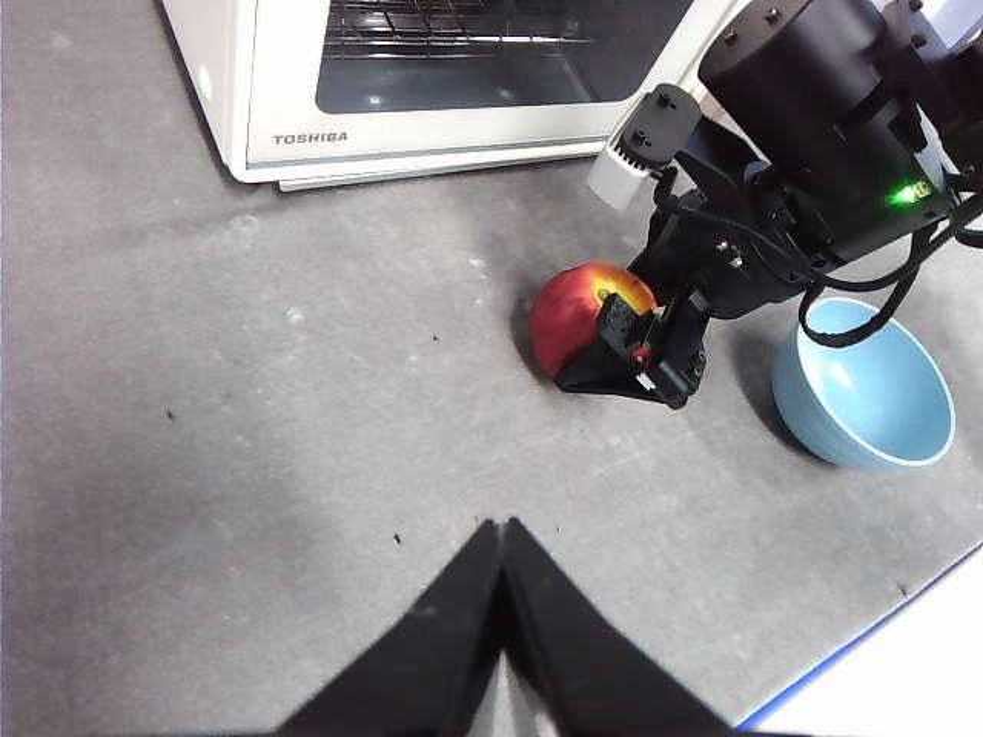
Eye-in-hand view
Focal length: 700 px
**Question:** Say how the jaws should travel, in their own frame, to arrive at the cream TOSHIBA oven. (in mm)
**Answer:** Left: 103 millimeters, then up: 84 millimeters, then forward: 265 millimeters.

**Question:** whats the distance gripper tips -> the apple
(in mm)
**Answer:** 273 millimeters.

